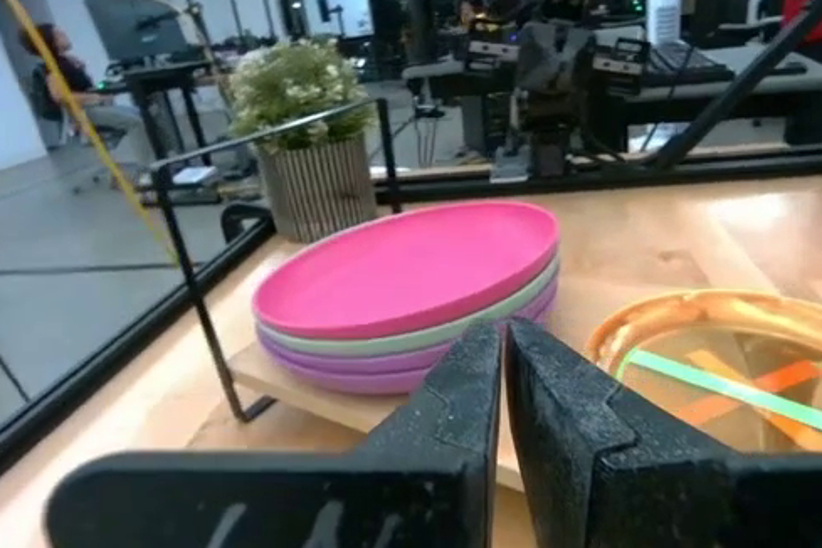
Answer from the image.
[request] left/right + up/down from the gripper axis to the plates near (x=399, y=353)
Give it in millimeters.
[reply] Shift 37 mm to the left and 81 mm down.
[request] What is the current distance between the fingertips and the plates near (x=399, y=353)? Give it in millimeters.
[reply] 164 mm in a straight line.
